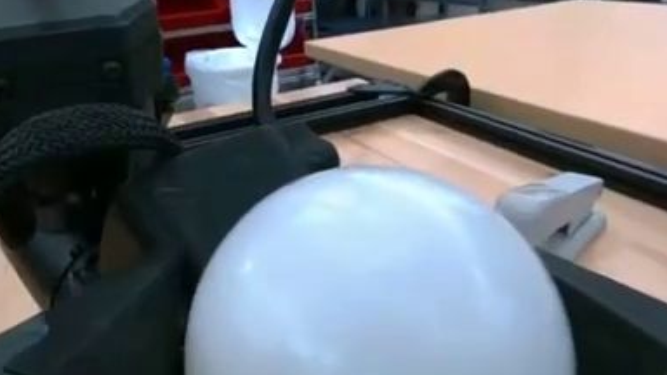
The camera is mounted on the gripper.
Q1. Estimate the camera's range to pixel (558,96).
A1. About 23.6 inches.

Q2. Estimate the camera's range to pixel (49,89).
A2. About 5.4 inches.

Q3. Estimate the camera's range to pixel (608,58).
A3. About 29.1 inches.

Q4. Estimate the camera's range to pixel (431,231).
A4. About 3.2 inches.

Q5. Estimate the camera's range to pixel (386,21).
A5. About 140.6 inches.

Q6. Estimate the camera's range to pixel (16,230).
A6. About 6.1 inches.

